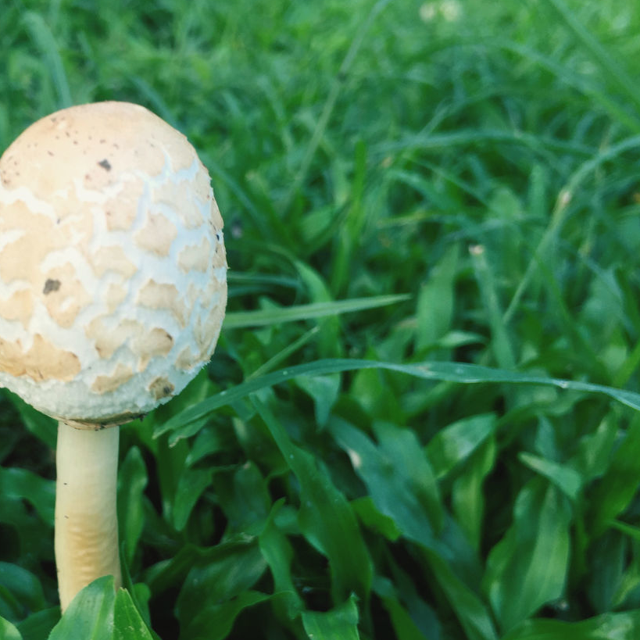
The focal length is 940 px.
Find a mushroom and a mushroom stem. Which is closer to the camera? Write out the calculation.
Mushroom: at (96, 298), depth ~ 14.7 cm
Mushroom stem: at (85, 508), depth ~ 17.7 cm
Comparison: 14.7 < 17.7
Closer: mushroom
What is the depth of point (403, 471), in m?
0.22
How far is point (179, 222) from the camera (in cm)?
15.1
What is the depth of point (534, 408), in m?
0.23
